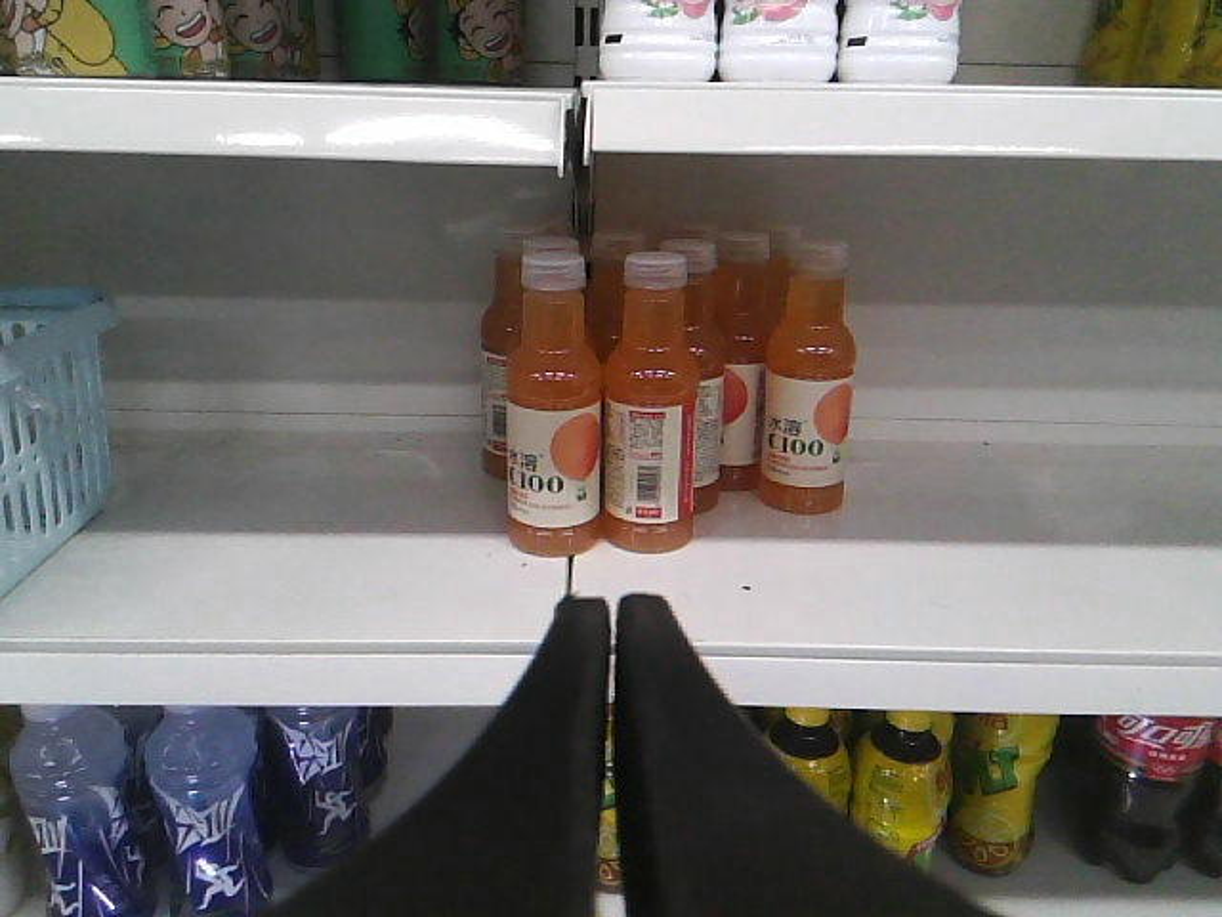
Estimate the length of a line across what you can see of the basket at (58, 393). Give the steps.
True size ≈ 18.0 cm
Endpoints: (58, 289), (58, 547)
Size in pixels = 547 − 289 = 258 px
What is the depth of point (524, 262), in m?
0.586
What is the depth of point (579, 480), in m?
0.618
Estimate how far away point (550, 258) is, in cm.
58.6
